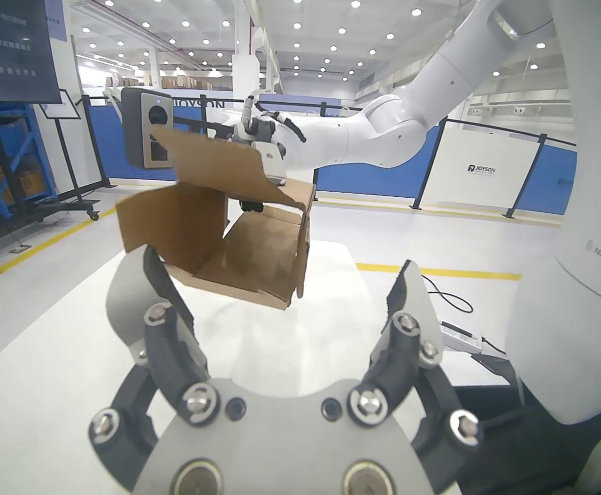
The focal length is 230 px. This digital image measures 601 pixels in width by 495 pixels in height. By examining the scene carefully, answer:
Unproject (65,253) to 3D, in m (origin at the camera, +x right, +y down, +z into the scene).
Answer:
(-1.658, 0.013, 1.586)

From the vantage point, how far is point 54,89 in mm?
1628

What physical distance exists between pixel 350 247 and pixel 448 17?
528.1 centimetres

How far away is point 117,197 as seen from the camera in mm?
2742

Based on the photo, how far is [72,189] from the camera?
8.445ft

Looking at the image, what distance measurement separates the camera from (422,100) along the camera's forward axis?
348 millimetres

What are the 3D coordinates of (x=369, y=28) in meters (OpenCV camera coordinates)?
(1.687, -4.565, 4.290)

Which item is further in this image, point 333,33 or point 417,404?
point 333,33

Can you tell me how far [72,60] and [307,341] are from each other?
12.799 ft

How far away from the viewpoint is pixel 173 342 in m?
0.070

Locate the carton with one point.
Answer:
(244,244)

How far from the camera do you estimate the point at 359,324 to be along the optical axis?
41.4 centimetres

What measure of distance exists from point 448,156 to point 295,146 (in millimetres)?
3419

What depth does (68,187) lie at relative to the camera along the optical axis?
2.518 meters

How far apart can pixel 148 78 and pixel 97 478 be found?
6047 mm

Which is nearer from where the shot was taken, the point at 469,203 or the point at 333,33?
the point at 469,203

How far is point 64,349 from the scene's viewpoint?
30.0 centimetres

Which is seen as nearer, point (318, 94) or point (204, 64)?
point (204, 64)
